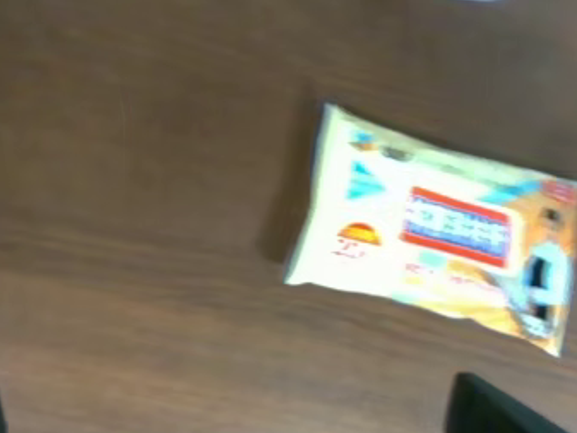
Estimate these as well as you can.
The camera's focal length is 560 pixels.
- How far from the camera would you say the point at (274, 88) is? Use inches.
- 16.8 inches.
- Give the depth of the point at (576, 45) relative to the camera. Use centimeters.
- 50.2 centimeters.
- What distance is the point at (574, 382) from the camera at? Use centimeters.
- 46.4 centimeters.
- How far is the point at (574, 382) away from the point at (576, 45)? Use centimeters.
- 28.2 centimeters.
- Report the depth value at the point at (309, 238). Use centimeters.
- 39.3 centimeters.
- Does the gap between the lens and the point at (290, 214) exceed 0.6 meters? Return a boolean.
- False
